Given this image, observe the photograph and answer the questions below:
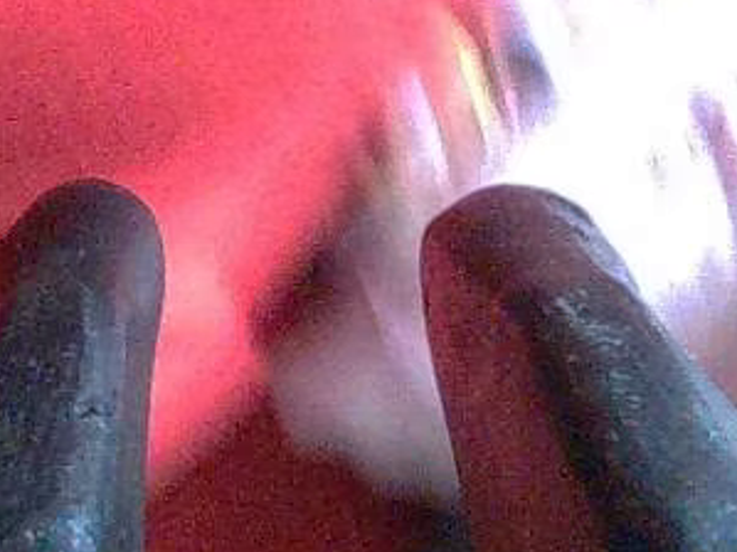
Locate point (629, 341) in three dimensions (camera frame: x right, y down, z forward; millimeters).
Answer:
(18, 4, 72)

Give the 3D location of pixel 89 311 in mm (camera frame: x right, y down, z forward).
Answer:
(-21, 3, 72)

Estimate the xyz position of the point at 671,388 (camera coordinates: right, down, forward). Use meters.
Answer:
(0.020, 0.007, 0.069)

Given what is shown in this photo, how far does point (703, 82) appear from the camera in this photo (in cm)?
37.0

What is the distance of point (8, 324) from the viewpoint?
0.07m

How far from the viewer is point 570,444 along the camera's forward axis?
68 millimetres

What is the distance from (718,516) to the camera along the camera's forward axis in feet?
0.20

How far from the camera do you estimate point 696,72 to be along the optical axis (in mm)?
371

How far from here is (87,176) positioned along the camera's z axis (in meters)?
0.10

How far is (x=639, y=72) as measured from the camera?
0.37 m

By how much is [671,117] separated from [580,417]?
1.049ft

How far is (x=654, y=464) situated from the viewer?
0.212ft

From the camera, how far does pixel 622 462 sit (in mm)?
65

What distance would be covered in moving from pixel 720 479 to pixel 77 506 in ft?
0.13

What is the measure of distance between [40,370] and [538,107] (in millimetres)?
310
